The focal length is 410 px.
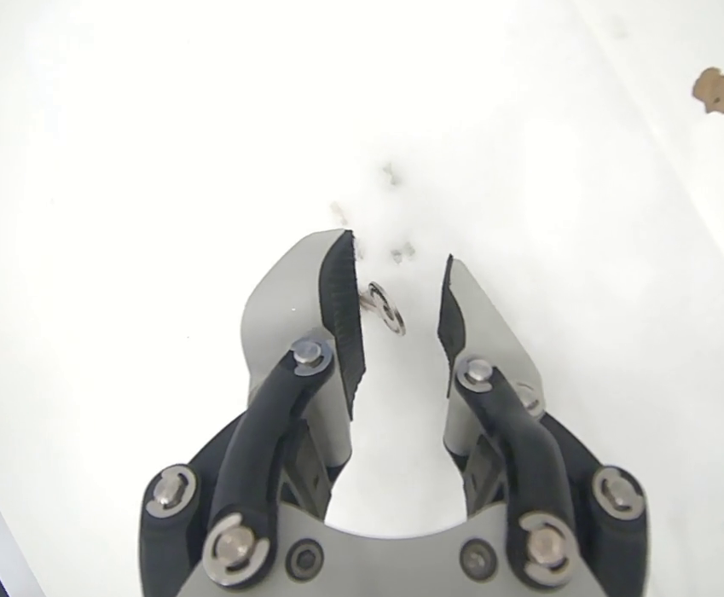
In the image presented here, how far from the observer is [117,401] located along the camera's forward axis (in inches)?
8.04

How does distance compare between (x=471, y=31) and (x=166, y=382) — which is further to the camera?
(x=166, y=382)

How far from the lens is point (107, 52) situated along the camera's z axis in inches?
6.93

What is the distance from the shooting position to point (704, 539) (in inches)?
4.92

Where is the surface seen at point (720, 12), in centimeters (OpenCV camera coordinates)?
(10.5, -8.4, 9.9)

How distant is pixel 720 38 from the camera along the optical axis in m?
0.101

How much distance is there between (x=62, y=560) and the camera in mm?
244

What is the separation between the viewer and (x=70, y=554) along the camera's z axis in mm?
240

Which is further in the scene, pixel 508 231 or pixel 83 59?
pixel 83 59

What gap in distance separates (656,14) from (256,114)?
13.9cm

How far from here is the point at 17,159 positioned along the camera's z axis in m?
0.206

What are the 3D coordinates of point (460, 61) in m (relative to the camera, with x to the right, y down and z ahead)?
(0.032, -0.078, 0.127)

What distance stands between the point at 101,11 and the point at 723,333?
0.272m

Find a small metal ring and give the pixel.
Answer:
(385, 311)

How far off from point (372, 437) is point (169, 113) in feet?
0.505

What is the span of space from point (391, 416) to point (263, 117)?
12.3 cm

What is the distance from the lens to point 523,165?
0.412ft
